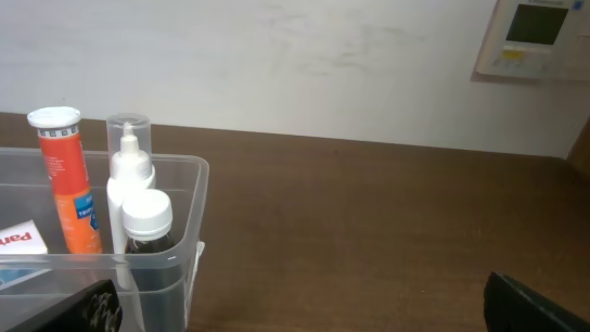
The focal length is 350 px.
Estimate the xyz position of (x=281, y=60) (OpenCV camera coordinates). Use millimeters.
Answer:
(-22, -170, 567)

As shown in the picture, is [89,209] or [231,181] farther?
[231,181]

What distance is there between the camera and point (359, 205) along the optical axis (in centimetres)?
44.7

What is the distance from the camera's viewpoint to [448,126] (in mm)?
629

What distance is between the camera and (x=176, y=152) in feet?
1.721

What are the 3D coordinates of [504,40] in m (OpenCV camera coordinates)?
(0.327, -0.195, 0.553)

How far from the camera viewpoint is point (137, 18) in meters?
0.531

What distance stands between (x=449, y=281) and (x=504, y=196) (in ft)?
0.767

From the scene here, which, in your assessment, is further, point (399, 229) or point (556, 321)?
point (399, 229)

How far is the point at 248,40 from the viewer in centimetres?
55.2

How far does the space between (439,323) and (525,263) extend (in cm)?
15.5

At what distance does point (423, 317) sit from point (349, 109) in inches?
15.07

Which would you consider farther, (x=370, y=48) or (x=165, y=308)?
(x=370, y=48)

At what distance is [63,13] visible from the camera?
1.715 feet

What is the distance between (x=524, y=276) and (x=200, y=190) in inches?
13.25

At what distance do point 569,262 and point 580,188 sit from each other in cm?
23.7

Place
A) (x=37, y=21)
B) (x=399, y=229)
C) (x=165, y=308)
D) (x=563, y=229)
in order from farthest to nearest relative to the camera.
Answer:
1. (x=37, y=21)
2. (x=563, y=229)
3. (x=399, y=229)
4. (x=165, y=308)

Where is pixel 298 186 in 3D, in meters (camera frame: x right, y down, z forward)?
(0.005, 0.027, 0.475)

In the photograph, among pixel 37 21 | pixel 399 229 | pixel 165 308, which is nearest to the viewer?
pixel 165 308

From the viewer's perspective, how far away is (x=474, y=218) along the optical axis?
1.478 ft

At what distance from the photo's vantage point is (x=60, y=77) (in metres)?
0.568

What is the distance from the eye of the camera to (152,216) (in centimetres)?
21.0

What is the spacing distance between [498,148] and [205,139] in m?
0.526
